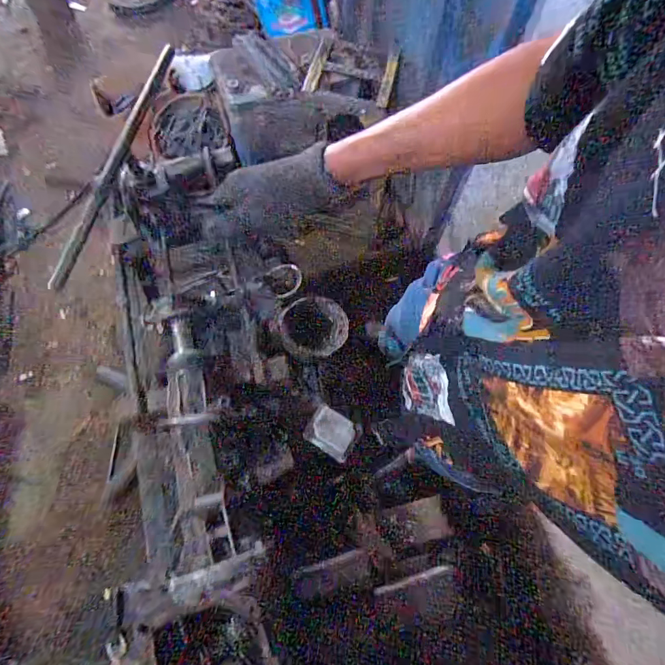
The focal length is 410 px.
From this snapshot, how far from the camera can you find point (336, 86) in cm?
131.0

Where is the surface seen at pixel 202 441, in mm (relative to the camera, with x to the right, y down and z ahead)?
(-205, 171, 645)

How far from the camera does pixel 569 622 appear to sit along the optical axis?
494 millimetres

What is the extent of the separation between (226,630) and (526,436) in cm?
42.7

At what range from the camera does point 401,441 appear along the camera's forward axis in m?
0.692

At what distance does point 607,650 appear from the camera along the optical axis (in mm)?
457

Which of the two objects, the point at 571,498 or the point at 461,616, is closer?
the point at 571,498

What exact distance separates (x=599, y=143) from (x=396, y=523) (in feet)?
1.811

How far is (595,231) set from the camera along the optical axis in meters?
0.233

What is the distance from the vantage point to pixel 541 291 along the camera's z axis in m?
0.270

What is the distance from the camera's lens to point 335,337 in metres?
0.779

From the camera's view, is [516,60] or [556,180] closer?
[556,180]

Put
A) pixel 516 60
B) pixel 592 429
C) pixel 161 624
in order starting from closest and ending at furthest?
pixel 592 429 → pixel 516 60 → pixel 161 624

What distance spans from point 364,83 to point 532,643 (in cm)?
138.4

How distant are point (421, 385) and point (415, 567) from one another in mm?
284

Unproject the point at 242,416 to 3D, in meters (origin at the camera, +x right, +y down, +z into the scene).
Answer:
(-0.152, 0.141, 0.688)

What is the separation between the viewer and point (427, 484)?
64.6 centimetres

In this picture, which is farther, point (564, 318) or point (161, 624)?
point (161, 624)

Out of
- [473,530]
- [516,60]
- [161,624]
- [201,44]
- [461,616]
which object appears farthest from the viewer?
[201,44]

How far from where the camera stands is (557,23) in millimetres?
726

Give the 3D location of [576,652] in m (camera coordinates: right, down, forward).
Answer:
(0.280, 0.367, 0.470)

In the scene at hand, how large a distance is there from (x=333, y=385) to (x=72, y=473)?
1.377ft
